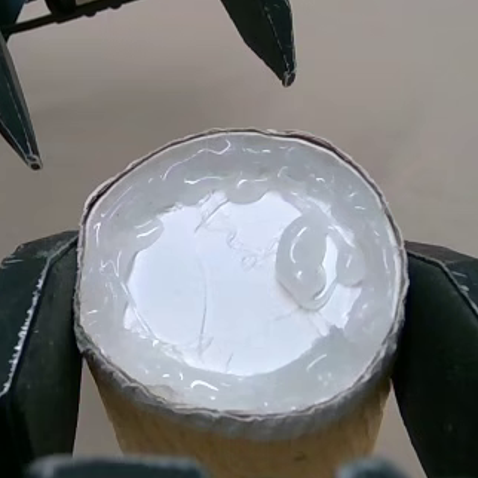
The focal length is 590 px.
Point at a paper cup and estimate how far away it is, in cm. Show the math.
Position in the image: (244, 262)
Edge pixels: (74, 306), (399, 328)
Apparent size = √((399 − 74)² + (328 − 306)²) = 326 px
True size ≈ 4.6 cm
Distance = focal length × true size ÷ apparent size = 590 × 4.6 ÷ 326 = 8.3 cm
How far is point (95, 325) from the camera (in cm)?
8.5
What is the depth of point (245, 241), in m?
0.092
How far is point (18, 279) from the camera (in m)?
0.082
